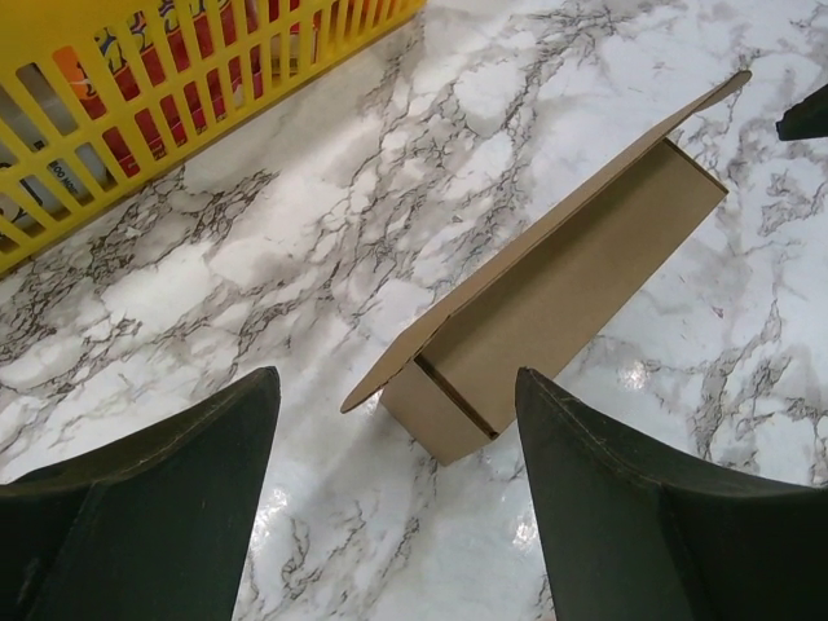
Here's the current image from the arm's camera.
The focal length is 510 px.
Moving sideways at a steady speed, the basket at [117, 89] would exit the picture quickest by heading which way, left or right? left
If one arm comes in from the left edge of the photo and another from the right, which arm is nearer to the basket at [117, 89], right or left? left
